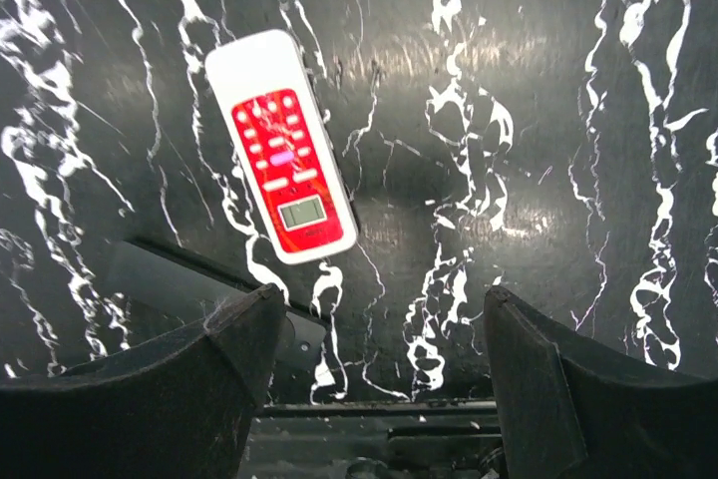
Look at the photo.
Tell me whether the remote located at (253, 67) is left or right of the end effector.
Answer: Left
How far does the camera sit from the remote located at (253, 67)? Roughly is fine.
Answer: 25 centimeters
